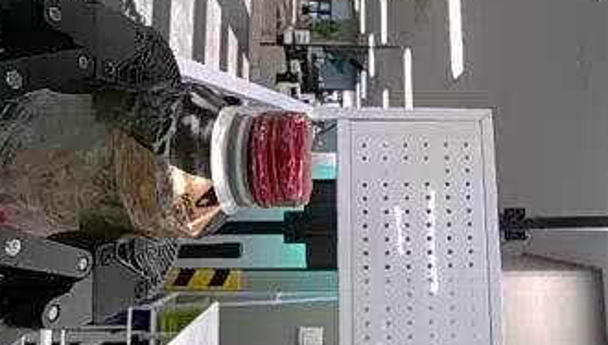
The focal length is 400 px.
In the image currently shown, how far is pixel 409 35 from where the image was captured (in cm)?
600.7

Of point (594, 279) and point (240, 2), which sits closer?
point (594, 279)

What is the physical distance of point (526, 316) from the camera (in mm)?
2036

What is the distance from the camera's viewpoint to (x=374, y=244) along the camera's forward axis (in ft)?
1.531

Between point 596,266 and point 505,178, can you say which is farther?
point 505,178

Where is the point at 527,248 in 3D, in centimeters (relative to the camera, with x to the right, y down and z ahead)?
(153.5, 51.8, 267.7)

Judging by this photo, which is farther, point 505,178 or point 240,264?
point 505,178

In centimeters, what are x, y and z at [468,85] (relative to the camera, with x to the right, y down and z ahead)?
(158.9, -83.6, 375.6)

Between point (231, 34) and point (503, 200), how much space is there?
390.9cm

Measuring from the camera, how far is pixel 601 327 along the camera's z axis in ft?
6.589

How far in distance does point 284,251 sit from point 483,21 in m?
2.831

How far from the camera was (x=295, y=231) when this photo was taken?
4.525 feet

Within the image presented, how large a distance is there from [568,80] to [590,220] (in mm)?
1374

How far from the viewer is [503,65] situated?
309.3 cm

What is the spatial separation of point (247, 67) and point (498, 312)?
20.488 ft

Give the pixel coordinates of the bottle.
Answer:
[150,165]

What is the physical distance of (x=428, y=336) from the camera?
1.503 feet

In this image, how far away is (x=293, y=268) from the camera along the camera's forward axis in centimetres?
212.2
